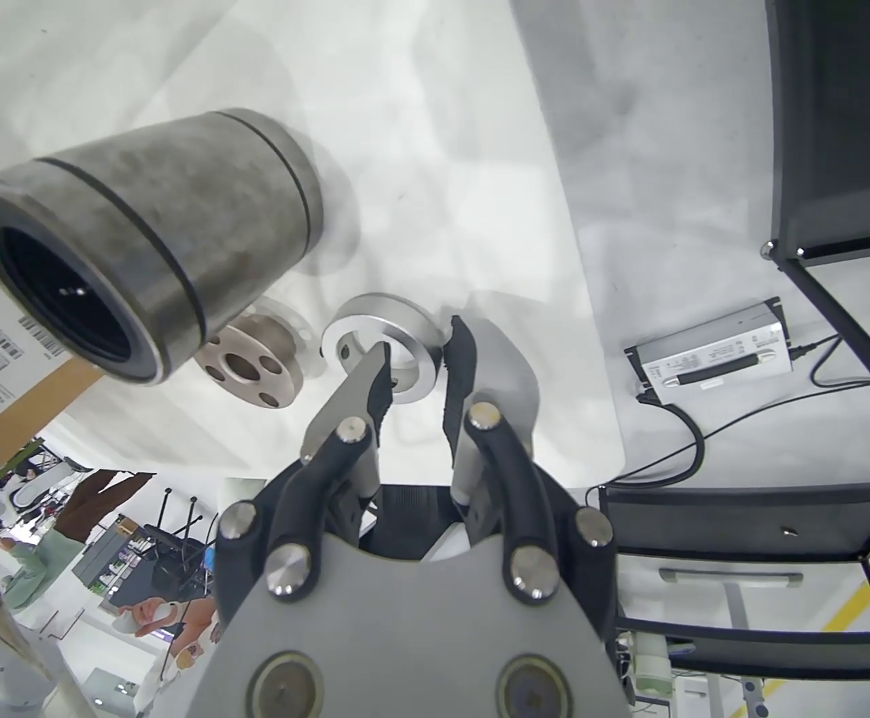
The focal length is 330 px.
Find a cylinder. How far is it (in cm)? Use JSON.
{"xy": [170, 224], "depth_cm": 6.2}
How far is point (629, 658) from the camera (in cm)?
74.0
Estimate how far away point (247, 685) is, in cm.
4.3
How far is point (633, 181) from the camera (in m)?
0.557
